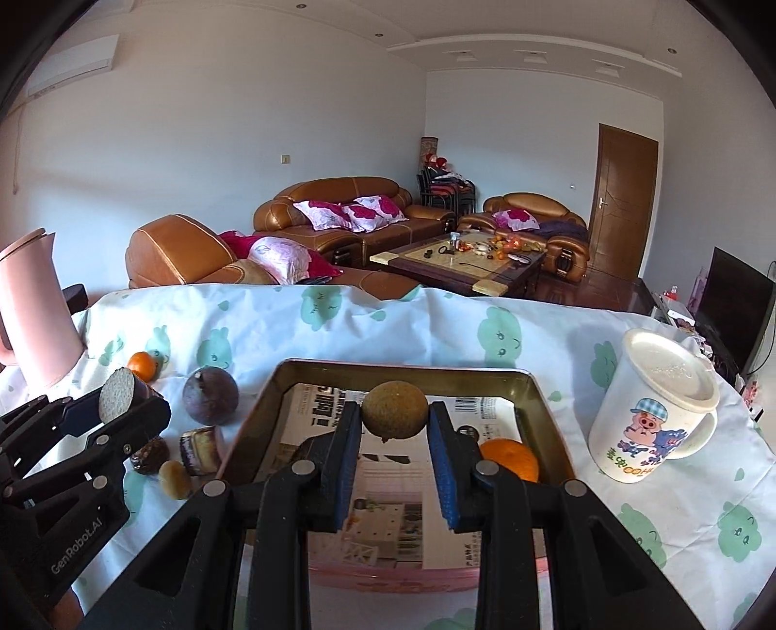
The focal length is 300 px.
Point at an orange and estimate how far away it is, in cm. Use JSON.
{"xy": [510, 453], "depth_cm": 16.1}
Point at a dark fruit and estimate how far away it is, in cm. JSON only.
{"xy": [211, 394], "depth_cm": 19.5}
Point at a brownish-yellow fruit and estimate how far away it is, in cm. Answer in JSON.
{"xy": [394, 412], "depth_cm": 11.1}
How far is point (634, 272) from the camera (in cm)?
304.9
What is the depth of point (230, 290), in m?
0.290
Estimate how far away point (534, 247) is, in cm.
207.1
